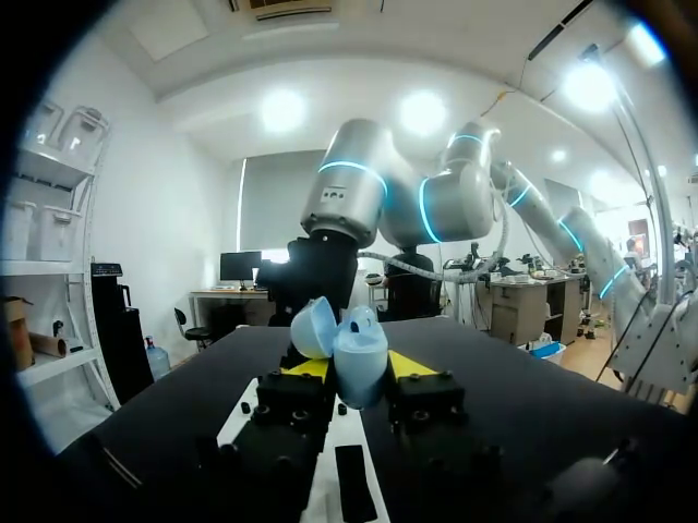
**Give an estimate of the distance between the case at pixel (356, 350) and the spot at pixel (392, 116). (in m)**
2.503 m

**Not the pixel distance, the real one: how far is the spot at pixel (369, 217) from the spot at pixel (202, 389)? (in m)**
0.348 m

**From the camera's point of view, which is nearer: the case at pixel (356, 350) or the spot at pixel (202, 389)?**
the case at pixel (356, 350)

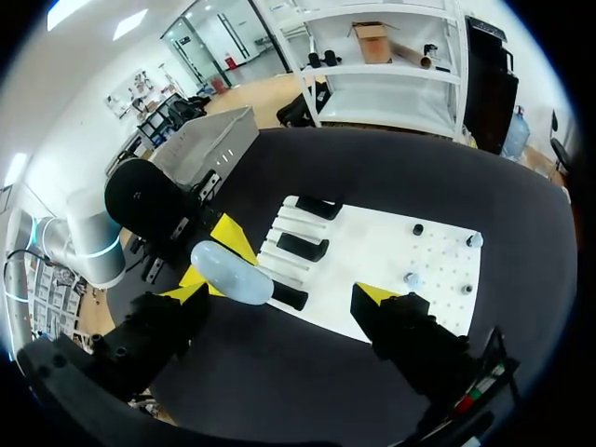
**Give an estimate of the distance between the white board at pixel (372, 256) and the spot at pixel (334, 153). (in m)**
0.196 m

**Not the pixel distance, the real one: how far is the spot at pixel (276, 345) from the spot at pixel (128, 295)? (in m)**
0.419 m

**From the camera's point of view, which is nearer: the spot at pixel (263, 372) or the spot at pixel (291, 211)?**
the spot at pixel (263, 372)

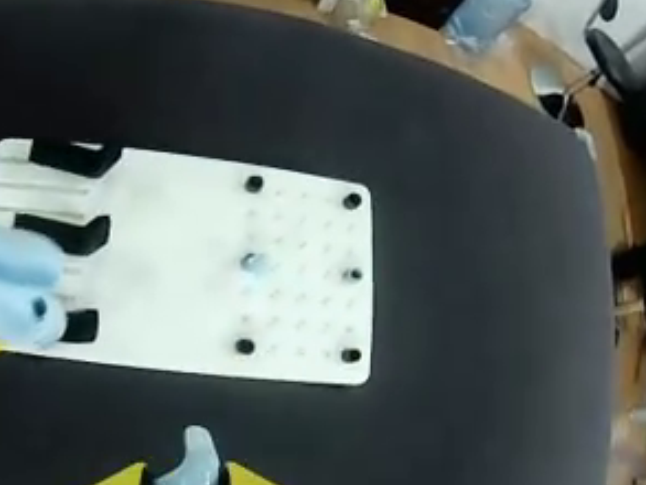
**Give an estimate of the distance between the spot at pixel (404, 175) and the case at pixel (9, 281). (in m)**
0.338 m

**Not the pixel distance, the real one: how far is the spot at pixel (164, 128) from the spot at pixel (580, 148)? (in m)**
0.533 m

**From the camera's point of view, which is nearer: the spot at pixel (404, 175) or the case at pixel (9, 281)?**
the case at pixel (9, 281)

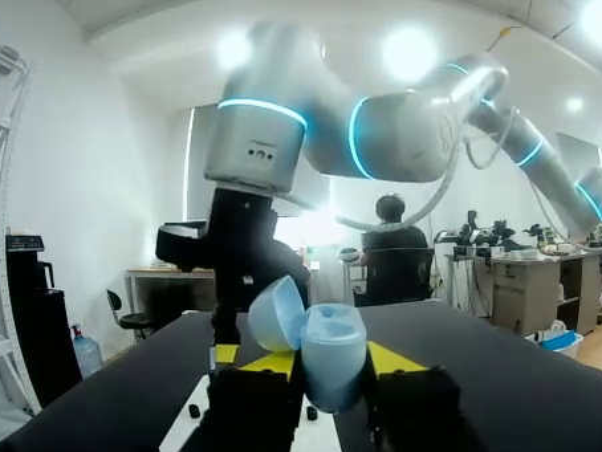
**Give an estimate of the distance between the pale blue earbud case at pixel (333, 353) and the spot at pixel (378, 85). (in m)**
2.929 m

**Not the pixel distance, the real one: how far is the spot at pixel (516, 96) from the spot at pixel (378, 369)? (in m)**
3.432 m

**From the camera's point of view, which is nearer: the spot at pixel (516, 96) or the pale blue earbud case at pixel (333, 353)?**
the pale blue earbud case at pixel (333, 353)

